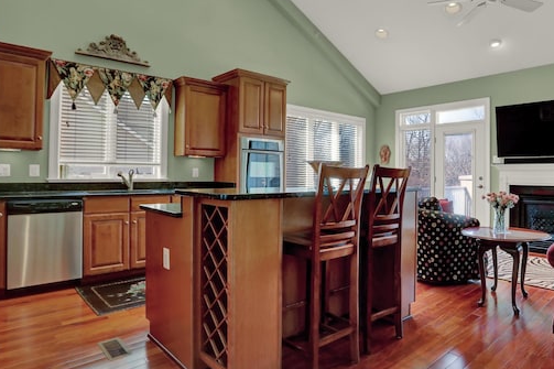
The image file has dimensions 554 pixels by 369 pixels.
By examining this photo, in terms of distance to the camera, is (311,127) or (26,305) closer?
(26,305)

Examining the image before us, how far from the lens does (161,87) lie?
4.73 metres

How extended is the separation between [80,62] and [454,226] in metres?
4.43

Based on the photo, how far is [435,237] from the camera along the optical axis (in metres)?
3.85

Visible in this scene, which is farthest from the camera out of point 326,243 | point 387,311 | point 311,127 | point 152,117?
point 311,127

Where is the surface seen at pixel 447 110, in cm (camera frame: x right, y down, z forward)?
(316, -137, 678)

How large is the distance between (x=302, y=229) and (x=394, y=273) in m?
0.86

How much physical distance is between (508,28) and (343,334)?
16.8ft

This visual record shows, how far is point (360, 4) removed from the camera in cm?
552

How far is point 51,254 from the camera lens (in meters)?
3.67

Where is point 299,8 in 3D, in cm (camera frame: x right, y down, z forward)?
(37, -295, 613)

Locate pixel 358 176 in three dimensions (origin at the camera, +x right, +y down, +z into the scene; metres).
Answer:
(0.47, -0.05, 2.12)

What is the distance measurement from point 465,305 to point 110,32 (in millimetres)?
4751

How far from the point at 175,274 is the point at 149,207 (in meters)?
0.53

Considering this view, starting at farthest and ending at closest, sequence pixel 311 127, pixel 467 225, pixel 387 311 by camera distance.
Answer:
pixel 311 127 > pixel 467 225 > pixel 387 311

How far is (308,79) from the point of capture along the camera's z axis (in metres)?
6.52

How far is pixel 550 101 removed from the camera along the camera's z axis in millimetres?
5569

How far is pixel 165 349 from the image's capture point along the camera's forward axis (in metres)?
2.43

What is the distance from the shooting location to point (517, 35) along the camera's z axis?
17.1 feet

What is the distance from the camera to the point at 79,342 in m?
2.59

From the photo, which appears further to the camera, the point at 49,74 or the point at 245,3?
the point at 245,3

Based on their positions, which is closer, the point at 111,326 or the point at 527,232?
the point at 111,326

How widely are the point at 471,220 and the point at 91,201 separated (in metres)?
3.93
